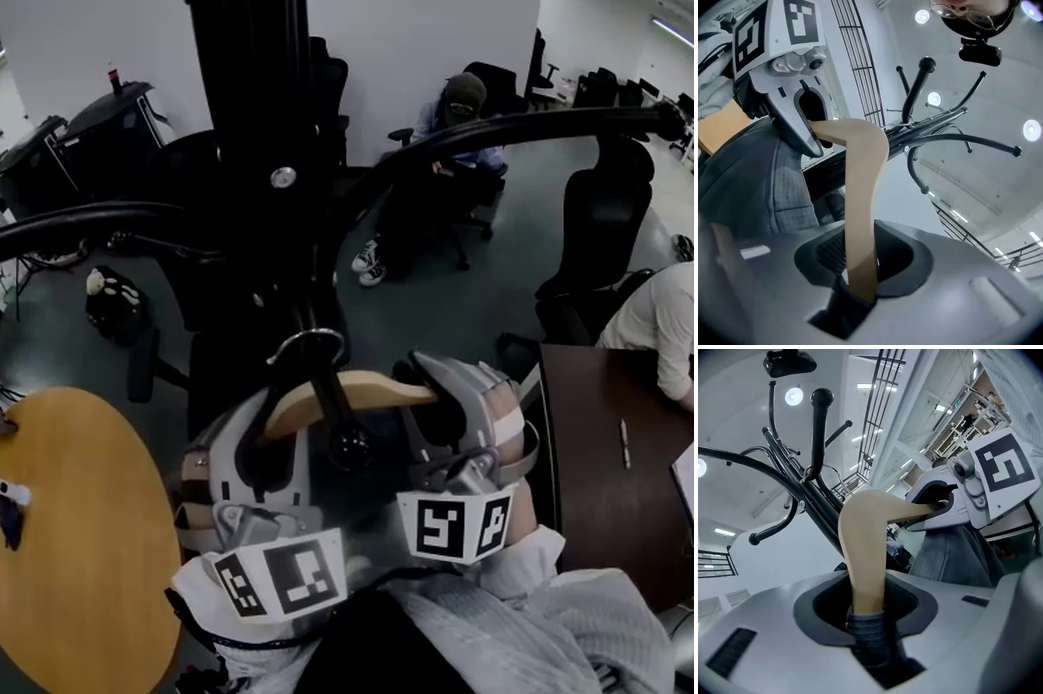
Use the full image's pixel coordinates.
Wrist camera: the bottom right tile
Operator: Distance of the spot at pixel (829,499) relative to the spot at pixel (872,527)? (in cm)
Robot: Roughly 7.8 cm.
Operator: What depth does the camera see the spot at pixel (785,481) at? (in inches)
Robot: Roughly 4.9 in.
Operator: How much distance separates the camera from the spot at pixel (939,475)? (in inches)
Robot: Roughly 5.1 in.
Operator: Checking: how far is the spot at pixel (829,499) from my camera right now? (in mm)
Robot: Roughly 133 mm.
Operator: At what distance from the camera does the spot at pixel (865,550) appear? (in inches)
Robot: Roughly 3.6 in.
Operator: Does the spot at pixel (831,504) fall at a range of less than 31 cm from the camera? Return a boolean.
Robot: True
